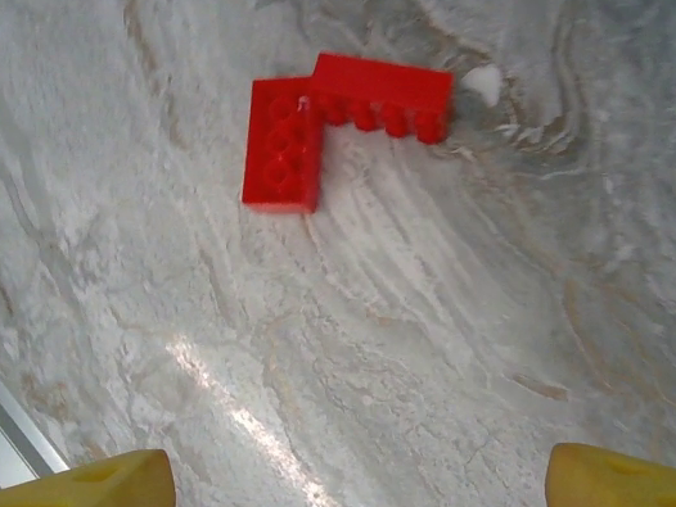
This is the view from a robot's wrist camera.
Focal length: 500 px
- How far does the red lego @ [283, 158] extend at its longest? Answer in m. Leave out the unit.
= 0.066
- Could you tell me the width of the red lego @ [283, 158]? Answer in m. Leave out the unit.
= 0.035
